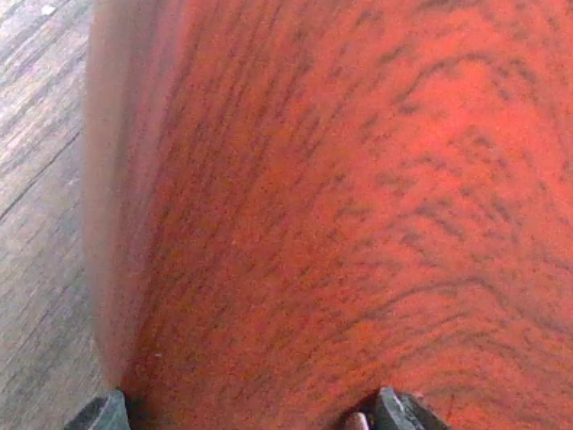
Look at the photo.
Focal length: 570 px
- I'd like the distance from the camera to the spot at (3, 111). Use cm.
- 19.0 centimetres
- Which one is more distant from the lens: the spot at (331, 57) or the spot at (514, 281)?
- the spot at (514, 281)
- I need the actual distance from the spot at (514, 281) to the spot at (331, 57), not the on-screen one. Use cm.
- 5.1 centimetres
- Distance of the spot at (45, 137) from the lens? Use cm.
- 18.5 centimetres
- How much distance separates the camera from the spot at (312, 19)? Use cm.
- 6.5 centimetres
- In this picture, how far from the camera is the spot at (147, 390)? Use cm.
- 9.0 centimetres
